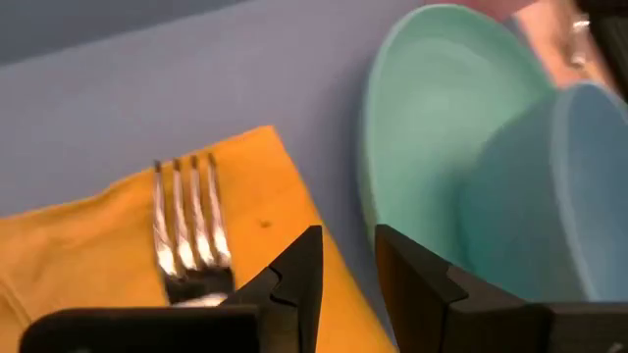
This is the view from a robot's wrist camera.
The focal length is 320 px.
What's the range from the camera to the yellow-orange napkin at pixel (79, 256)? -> That's 4.0 in.
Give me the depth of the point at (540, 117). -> Looks like 6.2 in.
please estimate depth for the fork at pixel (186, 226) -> The depth is 4.9 in.
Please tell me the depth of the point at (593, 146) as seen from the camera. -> Around 8.1 in.
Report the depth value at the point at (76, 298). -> Around 3.9 in.
